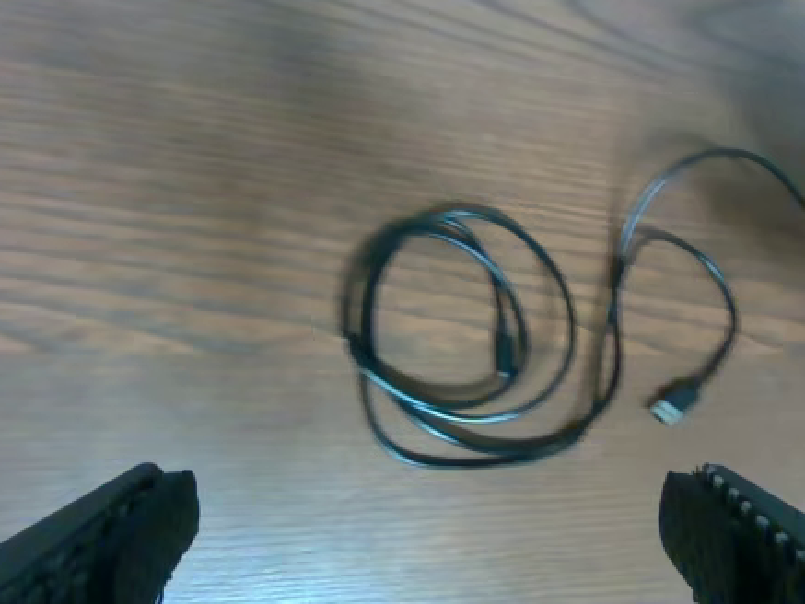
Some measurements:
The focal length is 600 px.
[request] Gripper needs to go left or right to reach the small plug located at (676, 398)?
[reply] right
[request] what's the forward distance to the small plug located at (676, 398) from the fingertips along the approach axis
[reply] 22.5 centimeters
